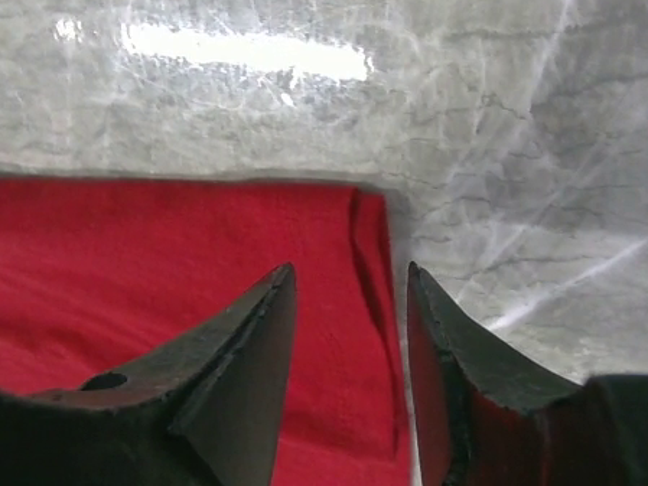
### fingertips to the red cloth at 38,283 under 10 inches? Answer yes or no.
yes

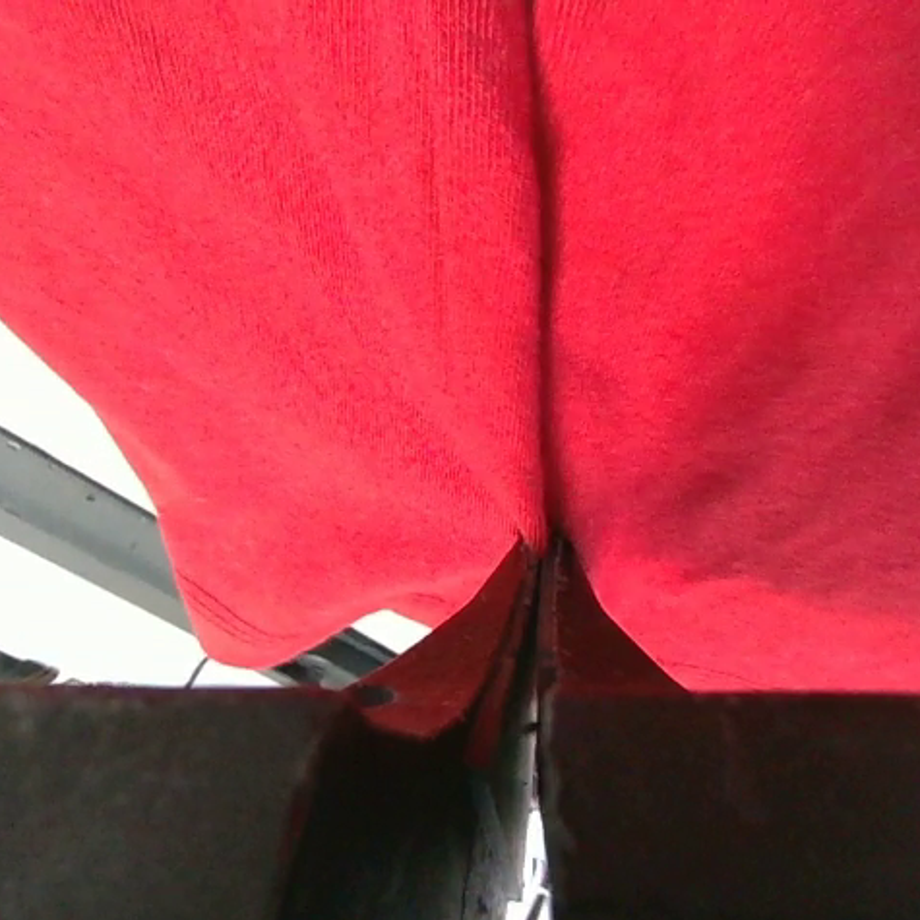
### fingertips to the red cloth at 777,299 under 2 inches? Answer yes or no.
no

